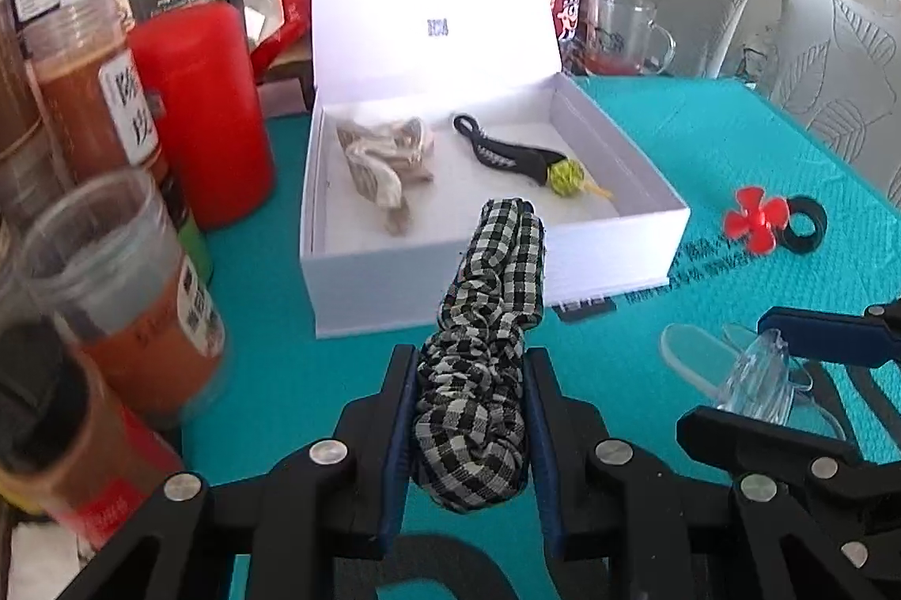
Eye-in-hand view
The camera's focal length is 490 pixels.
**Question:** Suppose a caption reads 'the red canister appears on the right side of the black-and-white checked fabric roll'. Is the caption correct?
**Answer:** No.

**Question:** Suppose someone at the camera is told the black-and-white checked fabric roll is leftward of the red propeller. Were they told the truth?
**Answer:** Yes.

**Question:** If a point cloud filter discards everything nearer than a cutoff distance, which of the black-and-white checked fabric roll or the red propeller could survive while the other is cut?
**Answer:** The red propeller.

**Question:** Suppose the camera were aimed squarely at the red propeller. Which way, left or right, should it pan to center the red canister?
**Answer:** Left.

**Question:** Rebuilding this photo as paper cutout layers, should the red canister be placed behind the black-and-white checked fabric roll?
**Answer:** Yes.

